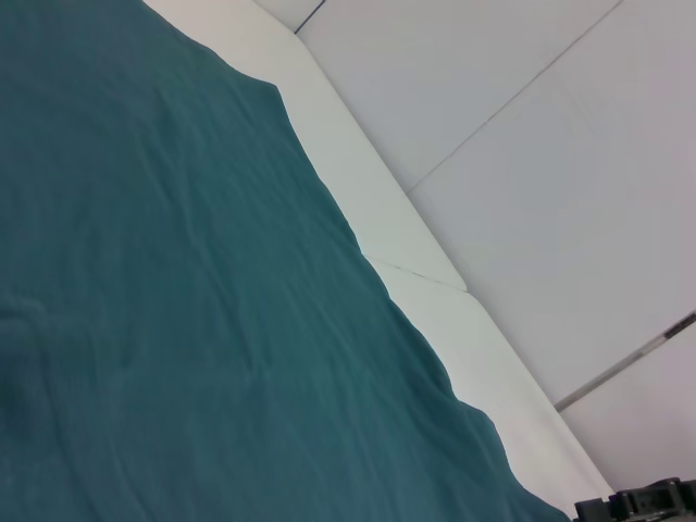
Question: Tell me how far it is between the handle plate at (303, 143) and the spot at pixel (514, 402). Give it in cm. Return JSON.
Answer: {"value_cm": null}

